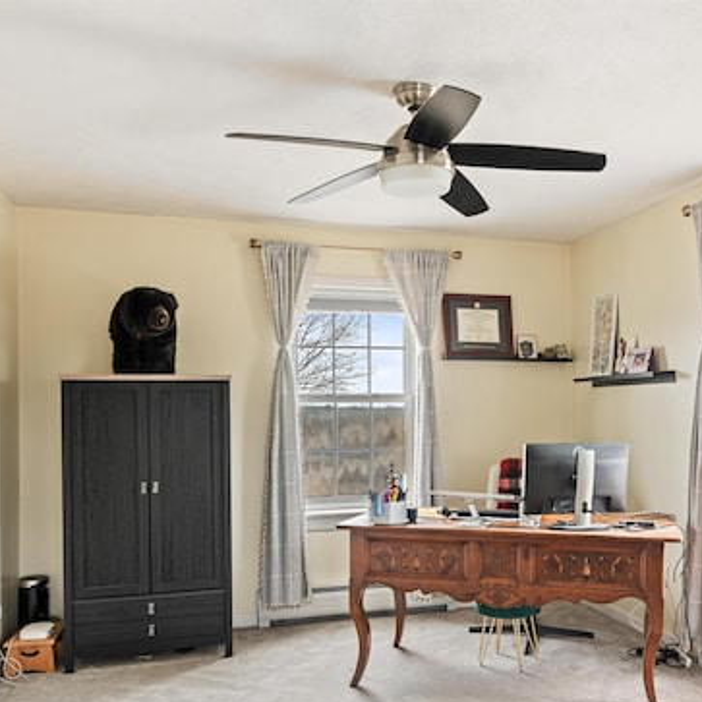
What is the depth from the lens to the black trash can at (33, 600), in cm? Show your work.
Edges: (33, 574), (33, 622)
Real size parallel to the image plane: about 27.2 cm
Size in pixels = 622 - 574 = 48 px
Focal length: about 750 px
Depth = focal length * real size / size in pixels = 750 * 27.2 / 48 = 425.0 cm
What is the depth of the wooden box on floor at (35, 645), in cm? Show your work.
Edges: (4, 648), (57, 648)
Real size parallel to the image plane: about 27.4 cm
Size in pixels = 57 - 4 = 53 px
Depth = focal length * real size / size in pixels = 750 * 27.4 / 53 = 387.7 cm
